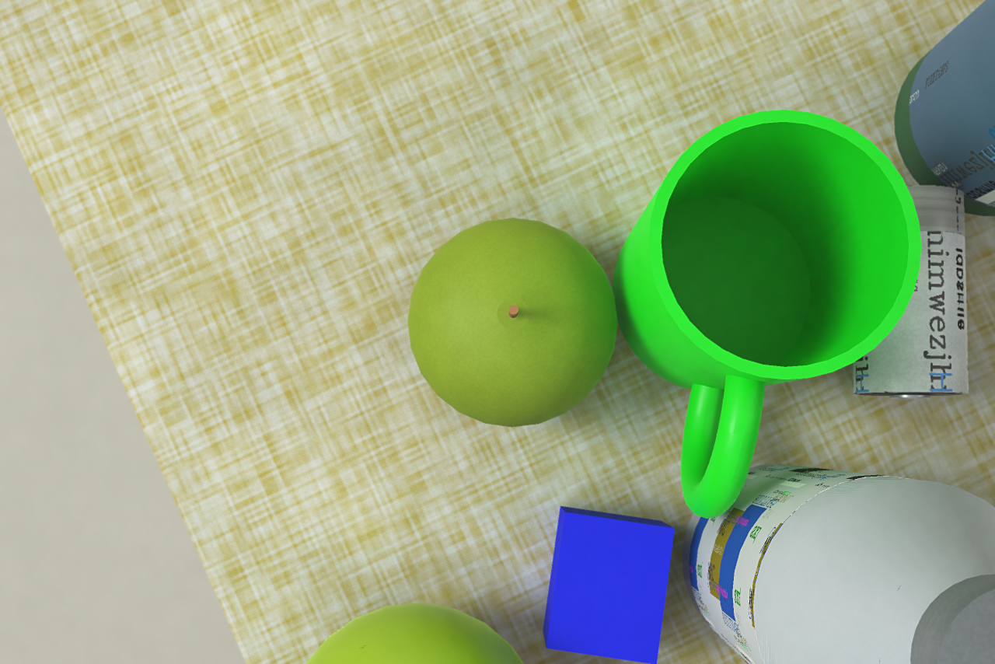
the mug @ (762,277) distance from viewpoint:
386 millimetres
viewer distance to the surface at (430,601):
382 millimetres
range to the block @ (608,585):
352 millimetres
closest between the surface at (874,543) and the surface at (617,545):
The surface at (874,543)
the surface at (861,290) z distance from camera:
327 millimetres
